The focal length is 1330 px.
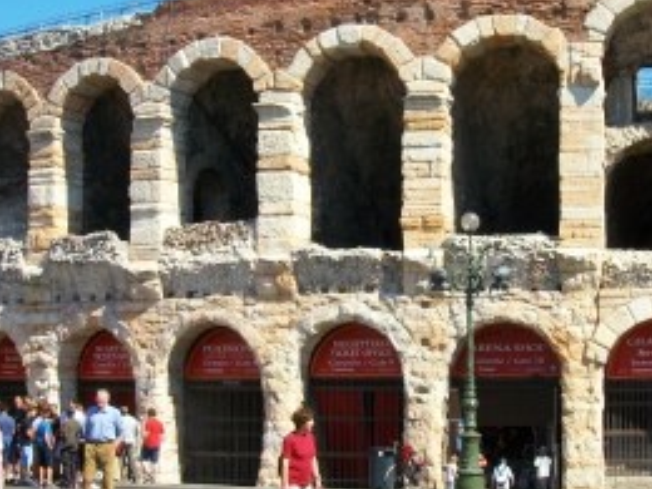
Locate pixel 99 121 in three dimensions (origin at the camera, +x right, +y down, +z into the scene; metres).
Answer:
(-5.45, -2.95, 32.98)

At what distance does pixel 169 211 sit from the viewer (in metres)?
28.7

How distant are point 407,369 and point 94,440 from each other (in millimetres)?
8840

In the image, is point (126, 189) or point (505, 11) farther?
point (126, 189)

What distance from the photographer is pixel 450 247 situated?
84.2 ft

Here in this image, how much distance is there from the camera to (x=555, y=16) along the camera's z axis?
25.9 m

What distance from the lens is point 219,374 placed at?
28.5 metres

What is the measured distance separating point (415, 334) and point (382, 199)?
646 centimetres

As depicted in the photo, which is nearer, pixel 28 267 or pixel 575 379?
pixel 575 379

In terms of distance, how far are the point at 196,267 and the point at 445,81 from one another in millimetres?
6444

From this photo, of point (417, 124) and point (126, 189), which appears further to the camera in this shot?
point (126, 189)

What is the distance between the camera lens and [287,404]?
27.1m

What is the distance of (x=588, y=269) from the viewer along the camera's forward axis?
81.8 feet

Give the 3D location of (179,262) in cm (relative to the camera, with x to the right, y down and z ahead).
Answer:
(-304, 38, 2817)

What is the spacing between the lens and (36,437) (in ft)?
88.2

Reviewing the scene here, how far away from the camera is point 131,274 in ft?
93.4

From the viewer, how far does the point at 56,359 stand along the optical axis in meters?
29.7

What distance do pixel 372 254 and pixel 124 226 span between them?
8.82 m

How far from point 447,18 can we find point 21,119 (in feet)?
40.2

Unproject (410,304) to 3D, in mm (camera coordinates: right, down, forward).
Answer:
(1654, 1184, 26104)

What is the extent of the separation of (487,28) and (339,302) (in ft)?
20.1
